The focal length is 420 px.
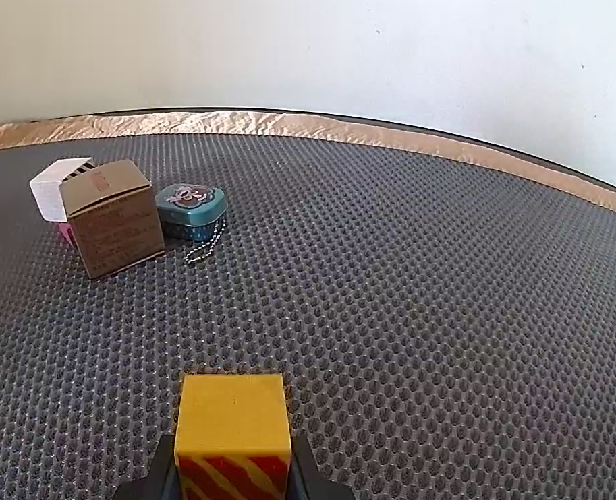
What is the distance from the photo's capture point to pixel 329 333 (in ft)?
0.55

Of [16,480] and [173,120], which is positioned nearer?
[16,480]

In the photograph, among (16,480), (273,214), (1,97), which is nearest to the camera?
(16,480)

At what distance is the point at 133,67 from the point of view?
16.37 inches

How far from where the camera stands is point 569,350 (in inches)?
6.25

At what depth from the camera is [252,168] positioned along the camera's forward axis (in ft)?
0.95

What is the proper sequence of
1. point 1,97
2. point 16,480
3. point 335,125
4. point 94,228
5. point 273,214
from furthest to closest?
point 1,97
point 335,125
point 273,214
point 94,228
point 16,480

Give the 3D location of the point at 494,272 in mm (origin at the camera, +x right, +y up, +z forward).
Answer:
(96, -7, 199)

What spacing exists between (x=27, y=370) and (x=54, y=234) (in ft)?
0.40

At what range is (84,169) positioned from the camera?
0.21 meters

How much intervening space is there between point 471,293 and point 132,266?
0.554ft

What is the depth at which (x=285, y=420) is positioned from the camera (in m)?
0.10

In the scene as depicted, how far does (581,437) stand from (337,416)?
0.330 ft

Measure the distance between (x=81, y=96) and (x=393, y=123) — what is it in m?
0.37

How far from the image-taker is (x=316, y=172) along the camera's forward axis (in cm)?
28.4

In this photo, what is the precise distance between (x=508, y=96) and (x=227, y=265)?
318mm

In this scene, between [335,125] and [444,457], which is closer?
[444,457]

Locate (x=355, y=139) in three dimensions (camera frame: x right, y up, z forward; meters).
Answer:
(0.041, 0.091, 0.332)

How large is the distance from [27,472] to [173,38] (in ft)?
1.37

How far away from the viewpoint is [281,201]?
0.25 m

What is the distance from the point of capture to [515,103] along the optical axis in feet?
1.14

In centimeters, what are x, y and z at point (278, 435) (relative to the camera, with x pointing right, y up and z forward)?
(-0.6, -4.5, 9.4)

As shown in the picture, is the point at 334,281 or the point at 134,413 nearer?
the point at 134,413
